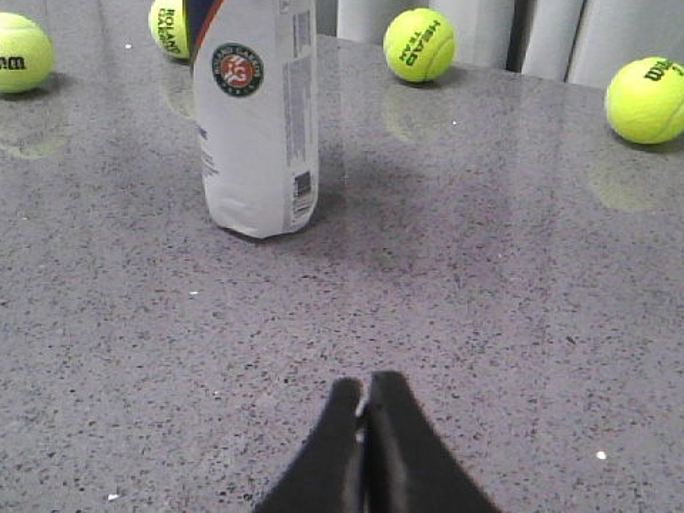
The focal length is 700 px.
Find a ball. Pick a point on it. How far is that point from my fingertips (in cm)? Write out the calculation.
Where the fingertips would meet: at (385, 429), depth: about 11.7 cm
Ball: at (651, 96), depth: about 53.5 cm
Forward = object depth - fingertip depth = 53.5 - 11.7 = 41.8 cm
Right of the fingertips: about 21.2 cm
Down from the fingertips: about -13.9 cm
Distance = sqrt(forward^2 + right^2 + down^2) = sqrt(41.8^2 + 21.2^2 + (-13.9)^2) = 48.9 cm
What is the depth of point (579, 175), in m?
0.528
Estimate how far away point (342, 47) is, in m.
0.748
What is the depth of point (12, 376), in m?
0.347
